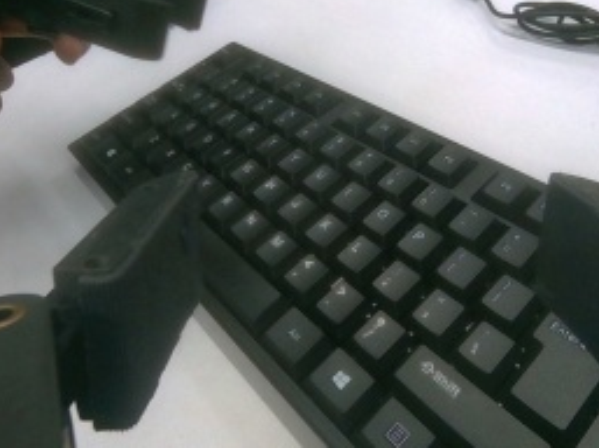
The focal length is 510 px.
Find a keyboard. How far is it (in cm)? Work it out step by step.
Position in the image: (369, 229)
Edges: (277, 386), (520, 176)
Size in the image = √((520 - 277)² + (386 - 176)²) = 321 px
Real size ≈ 12.2 cm
Distance = focal length · real size / size in the image = 510 · 12.2 / 321 = 19.4 cm
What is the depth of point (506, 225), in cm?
19.2
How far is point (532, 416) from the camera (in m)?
0.143
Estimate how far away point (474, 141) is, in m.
0.258
